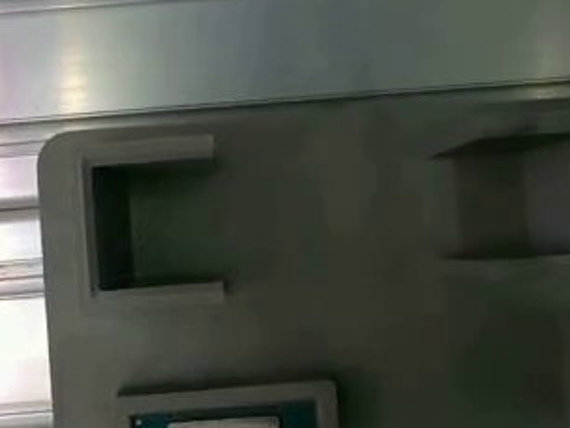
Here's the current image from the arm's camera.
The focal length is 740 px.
Q1. How much distance separates the camera from the fixture at column 417, row 363, in centimeters?
A1. 21.0 cm.

Q2. I need to know which is nearer the camera, the spot at column 480, row 271 or the spot at column 430, row 104.
A2. The spot at column 480, row 271.

Q3. Say the depth of the spot at column 225, row 297. (Unit: centimeters)
A3. 20.4 cm.

Q4. What is the distance between the camera and the spot at column 224, row 275, in centimeters?
A4. 20.4 cm.

Q5. Estimate how far from the lens the spot at column 482, row 25 is. (Unit: centimeters)
A5. 22.1 cm.

Q6. What's the as-the-crow-flies distance from the spot at column 480, row 271 to the fixture at column 417, row 363, in centimeters?
A6. 3.8 cm.

Q7. Given 30 cm, is the spot at column 51, row 79 nearer the camera than that?
A7. Yes.

Q8. How far does the camera sit from the spot at column 289, row 391, in centimeters?
A8. 19.3 cm.

